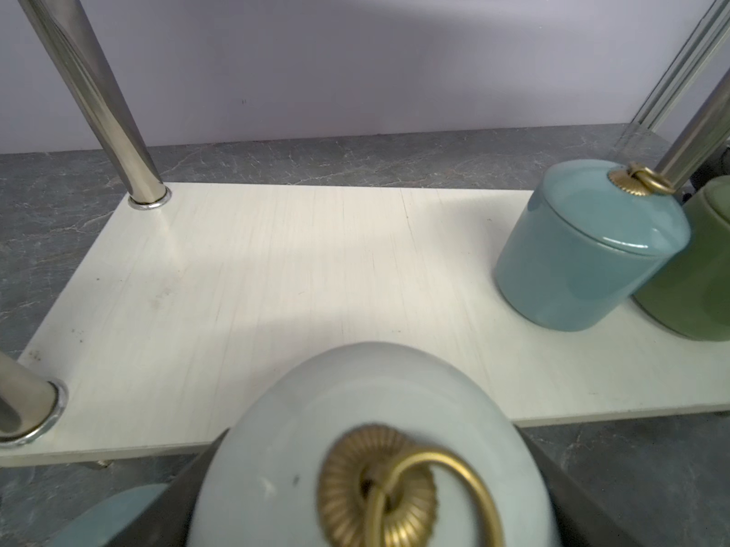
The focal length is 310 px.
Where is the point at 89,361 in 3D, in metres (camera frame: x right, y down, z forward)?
(-0.149, 0.044, 0.166)

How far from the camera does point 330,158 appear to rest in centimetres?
43.2

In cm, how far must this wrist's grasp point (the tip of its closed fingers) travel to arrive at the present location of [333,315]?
10.7

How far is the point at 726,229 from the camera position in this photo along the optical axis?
171 mm

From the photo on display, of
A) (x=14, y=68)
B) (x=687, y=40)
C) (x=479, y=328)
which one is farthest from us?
(x=687, y=40)

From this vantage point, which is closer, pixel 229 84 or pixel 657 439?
pixel 657 439

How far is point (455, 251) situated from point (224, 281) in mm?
171

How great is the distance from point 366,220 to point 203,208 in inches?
5.24

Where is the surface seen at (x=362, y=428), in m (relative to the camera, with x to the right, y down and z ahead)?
(0.000, 0.030, 0.063)

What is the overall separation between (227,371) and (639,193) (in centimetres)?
23.3

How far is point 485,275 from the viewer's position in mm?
230

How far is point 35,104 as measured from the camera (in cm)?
36.3

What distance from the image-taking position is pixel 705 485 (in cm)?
21.5

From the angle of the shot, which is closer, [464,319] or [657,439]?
[464,319]

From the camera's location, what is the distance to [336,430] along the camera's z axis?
0.205 feet

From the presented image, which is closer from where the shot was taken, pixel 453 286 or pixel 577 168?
pixel 577 168

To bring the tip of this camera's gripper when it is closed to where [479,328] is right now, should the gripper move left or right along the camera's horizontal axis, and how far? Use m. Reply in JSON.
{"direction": "right", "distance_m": 0.075}

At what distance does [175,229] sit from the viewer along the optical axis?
0.23 meters

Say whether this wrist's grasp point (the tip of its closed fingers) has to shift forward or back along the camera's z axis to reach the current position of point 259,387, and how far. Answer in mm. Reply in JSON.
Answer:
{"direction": "forward", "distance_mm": 70}

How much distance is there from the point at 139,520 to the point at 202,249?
0.19m

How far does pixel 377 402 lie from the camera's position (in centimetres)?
6.7

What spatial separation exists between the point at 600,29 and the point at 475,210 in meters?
0.49

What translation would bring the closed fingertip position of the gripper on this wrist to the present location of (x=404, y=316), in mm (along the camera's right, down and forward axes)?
(26, -23, 106)

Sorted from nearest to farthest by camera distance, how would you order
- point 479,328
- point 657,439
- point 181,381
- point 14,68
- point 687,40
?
point 181,381 → point 479,328 → point 657,439 → point 14,68 → point 687,40

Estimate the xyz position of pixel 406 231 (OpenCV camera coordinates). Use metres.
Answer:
(0.034, -0.033, 0.253)

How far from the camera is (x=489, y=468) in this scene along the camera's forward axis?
0.06m

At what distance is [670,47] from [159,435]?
2.969 feet
